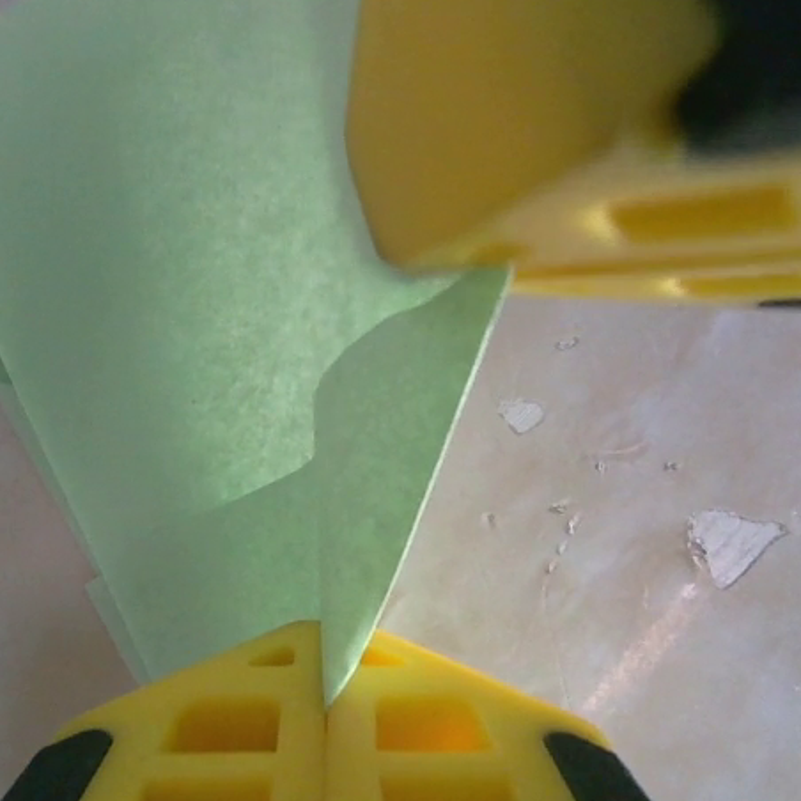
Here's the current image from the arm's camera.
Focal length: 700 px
Query: what's the forward distance to the green sheet seen at (233, 397) from the fingertips along the gripper's pointing direction
Measure in cm. No need to be exact. Format: JSON
Result: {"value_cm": 4}
Query: Would you say the end effector should go up or down, in its camera view, to point directly at the green sheet seen at (233, 397)? Format: JSON
Result: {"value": "up"}
Query: Test item: indicate whether the green sheet seen at (233, 397) is located left or right of the gripper. Format: JSON
Result: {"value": "left"}
